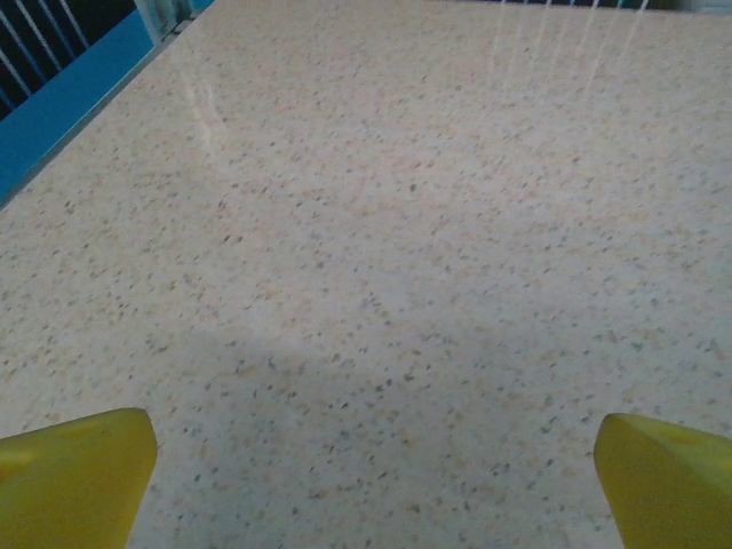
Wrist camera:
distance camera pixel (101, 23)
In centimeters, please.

39.0

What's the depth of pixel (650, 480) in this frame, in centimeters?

7.6

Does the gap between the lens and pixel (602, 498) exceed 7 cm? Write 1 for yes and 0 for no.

1

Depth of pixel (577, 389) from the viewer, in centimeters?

17.1

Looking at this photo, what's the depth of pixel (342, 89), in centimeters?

30.8

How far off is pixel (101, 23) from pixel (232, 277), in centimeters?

33.3

